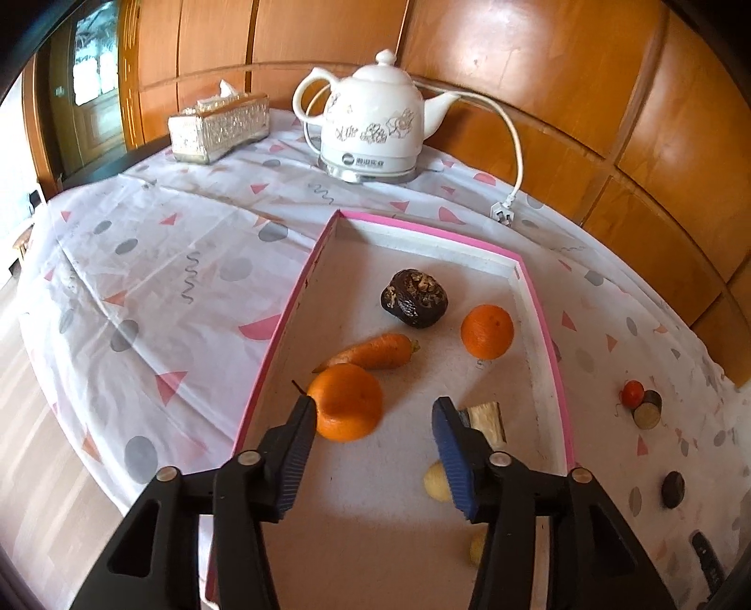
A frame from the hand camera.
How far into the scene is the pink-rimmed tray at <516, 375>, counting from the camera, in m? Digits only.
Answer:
0.201
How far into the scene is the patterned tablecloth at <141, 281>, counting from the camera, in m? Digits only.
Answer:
0.202
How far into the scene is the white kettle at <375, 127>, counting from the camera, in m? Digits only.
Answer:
0.299
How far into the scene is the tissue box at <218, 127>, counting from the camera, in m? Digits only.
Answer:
0.340
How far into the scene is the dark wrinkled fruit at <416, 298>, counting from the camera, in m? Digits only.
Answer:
0.200
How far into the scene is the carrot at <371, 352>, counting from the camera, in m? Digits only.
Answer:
0.174
